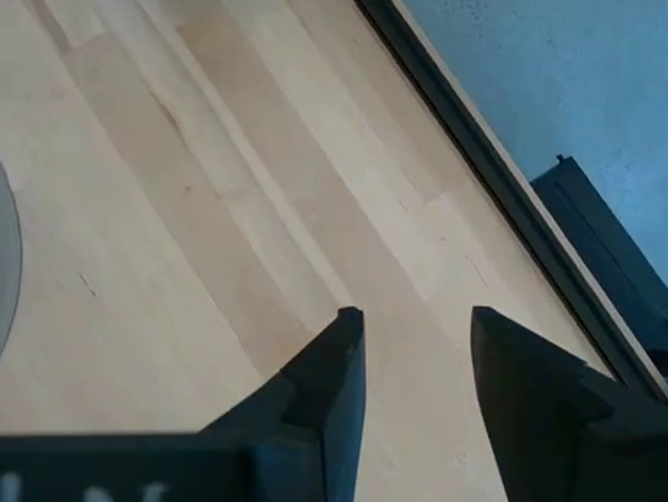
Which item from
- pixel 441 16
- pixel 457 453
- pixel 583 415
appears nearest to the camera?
pixel 583 415

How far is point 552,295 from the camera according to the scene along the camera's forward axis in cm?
39.2

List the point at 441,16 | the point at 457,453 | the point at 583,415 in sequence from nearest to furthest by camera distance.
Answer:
the point at 583,415
the point at 457,453
the point at 441,16

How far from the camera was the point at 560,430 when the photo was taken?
0.206 feet

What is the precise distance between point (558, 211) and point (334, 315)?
0.539 meters

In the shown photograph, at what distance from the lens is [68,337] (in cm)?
37.5

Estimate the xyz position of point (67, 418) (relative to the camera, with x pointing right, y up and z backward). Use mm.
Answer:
(-202, -127, -367)

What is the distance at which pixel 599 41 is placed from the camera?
1.295m

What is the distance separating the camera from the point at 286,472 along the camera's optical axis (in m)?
0.050

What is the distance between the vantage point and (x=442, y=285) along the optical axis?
15.43 inches

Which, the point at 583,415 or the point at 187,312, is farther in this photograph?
the point at 187,312

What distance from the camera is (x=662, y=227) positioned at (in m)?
1.233

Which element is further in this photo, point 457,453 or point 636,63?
point 636,63

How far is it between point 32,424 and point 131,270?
5.26 inches

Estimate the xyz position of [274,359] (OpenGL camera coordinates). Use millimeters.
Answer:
(-47, -87, -380)

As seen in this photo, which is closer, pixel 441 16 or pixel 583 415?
pixel 583 415

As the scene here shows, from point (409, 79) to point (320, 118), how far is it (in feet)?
0.287

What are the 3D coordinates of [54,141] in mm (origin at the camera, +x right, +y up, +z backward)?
(-226, 89, -394)

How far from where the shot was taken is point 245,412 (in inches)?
2.43

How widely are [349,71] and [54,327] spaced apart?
31.9cm

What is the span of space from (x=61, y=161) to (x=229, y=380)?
0.223m

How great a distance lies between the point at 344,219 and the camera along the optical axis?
39.7 cm

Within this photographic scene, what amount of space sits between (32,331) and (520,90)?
1.267m
